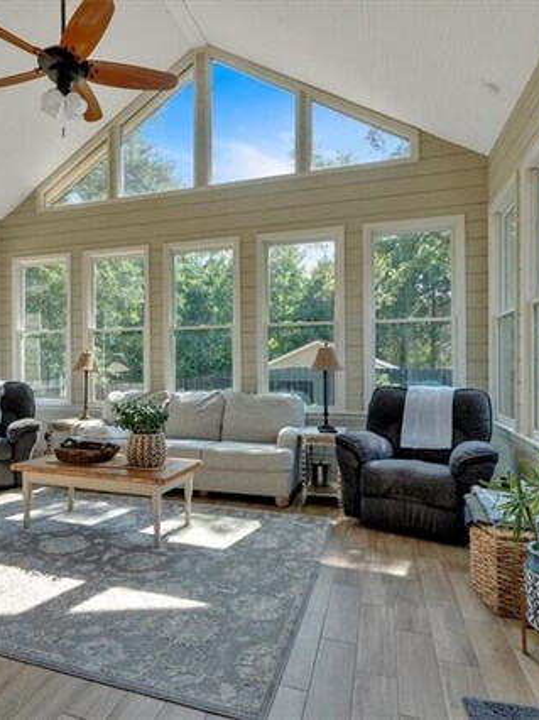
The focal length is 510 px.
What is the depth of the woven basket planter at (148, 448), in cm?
361.1
